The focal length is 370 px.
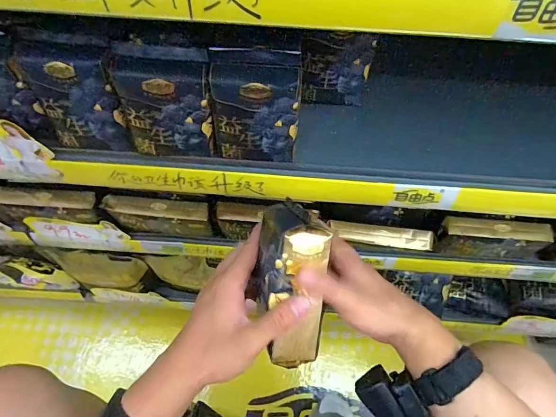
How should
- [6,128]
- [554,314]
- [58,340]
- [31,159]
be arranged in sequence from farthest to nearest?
1. [58,340]
2. [554,314]
3. [31,159]
4. [6,128]

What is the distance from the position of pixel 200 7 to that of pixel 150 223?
424 millimetres

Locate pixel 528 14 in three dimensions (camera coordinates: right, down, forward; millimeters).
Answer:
(166, -128, 242)

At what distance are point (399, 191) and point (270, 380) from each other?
26.97 inches

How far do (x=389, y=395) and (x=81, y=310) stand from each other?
0.920 meters

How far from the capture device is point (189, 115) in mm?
377

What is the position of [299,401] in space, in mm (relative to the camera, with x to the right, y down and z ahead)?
(54, 479, 912)

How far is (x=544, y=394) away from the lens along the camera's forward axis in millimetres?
339

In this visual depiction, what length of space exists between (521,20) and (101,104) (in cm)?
37.6

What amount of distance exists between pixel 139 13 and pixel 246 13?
0.249 ft

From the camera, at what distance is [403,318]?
316 millimetres

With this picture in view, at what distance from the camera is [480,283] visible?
822 mm

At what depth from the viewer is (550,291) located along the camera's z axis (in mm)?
786

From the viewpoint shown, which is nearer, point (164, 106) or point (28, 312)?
point (164, 106)

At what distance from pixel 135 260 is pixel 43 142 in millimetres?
355

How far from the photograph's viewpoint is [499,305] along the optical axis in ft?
2.693

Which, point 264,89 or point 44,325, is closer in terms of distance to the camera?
point 264,89

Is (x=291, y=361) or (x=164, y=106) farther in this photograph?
(x=164, y=106)

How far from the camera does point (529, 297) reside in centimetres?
80.1

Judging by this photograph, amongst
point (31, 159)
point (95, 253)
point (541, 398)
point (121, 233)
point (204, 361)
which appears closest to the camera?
point (204, 361)

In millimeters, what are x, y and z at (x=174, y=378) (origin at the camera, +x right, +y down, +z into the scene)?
(-85, 140, 303)

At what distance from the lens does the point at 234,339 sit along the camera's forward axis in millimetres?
305

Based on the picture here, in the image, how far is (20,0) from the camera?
0.254 m
